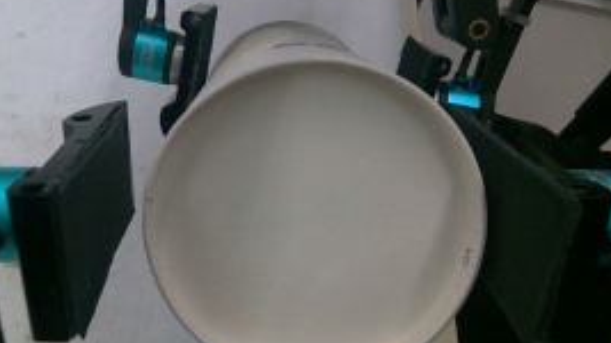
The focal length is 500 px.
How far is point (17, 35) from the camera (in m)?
0.241
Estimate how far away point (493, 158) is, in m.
0.084
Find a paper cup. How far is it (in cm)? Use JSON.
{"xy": [316, 209], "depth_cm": 8.0}
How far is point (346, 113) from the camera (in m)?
0.078
